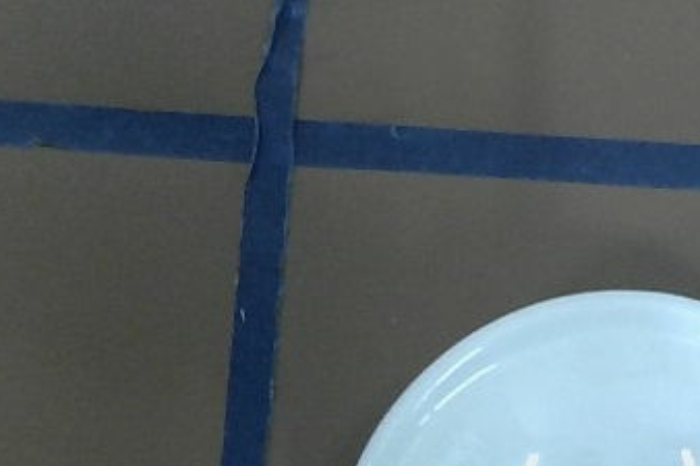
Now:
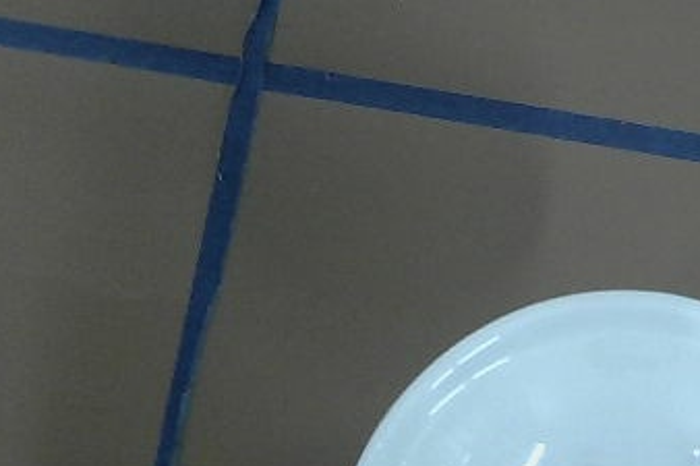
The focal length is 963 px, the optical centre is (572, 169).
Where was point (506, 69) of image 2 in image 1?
[676, 91]
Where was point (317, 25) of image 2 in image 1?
[369, 52]
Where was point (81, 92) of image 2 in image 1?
[2, 198]
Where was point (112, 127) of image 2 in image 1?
[58, 250]
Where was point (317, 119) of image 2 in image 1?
[386, 202]
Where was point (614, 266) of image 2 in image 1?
out of view
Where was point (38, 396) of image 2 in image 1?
out of view
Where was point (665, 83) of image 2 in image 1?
out of view
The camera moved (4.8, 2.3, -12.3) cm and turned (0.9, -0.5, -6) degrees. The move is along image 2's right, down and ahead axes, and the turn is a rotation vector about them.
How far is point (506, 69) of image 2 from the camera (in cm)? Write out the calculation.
Same point in image 1: (676, 91)
Lens distortion: small
Without the rotation = (676, 91) rotated by (-0.9, 0.5, 6) degrees = (691, 118)
Shift in x = 691 - 506 = 185 px
Pixels from centre = 691 - 572 = 119 px
Depth = (focal length × move right - pixels from centre × move ahead) / shift = (963 × 4.8 - 119 × (-12.3)) / 185 = (4622.4 - (-1463.7)) / 185 = 6086.1 / 185 = 32.9 cm
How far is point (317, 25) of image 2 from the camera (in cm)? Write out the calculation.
Same point in image 1: (369, 52)
Lens distortion: small
Without the rotation = (369, 52) rotated by (-0.9, 0.5, 6) degrees = (391, 47)
Shift in x = 391 - 317 = 74 px
Pixels from centre = 391 - 572 = -181 px
Depth = (focal length × move right - pixels from centre × move ahead) / shift = (963 × 4.8 - (-181) × (-12.3)) / 74 = (4622.4 - 2226.3) / 74 = 2396.1 / 74 = 32.4 cm
